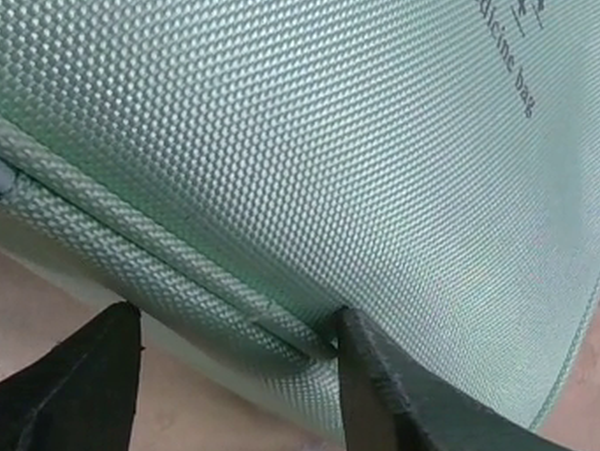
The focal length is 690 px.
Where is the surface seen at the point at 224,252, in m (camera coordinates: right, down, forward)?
(-0.014, 0.005, 0.126)

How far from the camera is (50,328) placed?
0.197 metres

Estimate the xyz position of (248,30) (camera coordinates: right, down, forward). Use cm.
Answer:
(-0.9, -3.3, 11.7)

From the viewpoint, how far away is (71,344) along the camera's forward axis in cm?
11.6

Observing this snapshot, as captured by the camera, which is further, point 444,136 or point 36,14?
point 444,136

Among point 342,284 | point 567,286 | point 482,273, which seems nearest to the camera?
point 342,284

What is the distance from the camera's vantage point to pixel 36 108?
10.1 cm

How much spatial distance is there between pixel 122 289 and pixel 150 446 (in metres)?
0.129

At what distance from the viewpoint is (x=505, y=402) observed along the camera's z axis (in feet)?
0.667

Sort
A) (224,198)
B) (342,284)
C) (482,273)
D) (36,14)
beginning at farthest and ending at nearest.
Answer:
(482,273) → (342,284) → (224,198) → (36,14)

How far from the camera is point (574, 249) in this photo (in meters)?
0.219

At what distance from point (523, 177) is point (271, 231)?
0.089 metres

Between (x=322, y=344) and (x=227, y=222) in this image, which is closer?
(x=227, y=222)

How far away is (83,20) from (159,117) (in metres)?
0.019

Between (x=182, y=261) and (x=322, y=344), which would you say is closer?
(x=182, y=261)

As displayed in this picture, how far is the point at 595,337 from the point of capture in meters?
0.511

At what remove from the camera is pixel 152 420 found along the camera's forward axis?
0.230 metres

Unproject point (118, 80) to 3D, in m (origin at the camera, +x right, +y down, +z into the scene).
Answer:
(-0.028, -0.023, 0.105)

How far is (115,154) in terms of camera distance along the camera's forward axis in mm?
109

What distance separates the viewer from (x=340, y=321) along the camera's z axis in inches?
5.34

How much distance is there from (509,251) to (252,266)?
0.087 meters

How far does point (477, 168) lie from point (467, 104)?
0.65 inches

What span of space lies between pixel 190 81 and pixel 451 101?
0.229ft
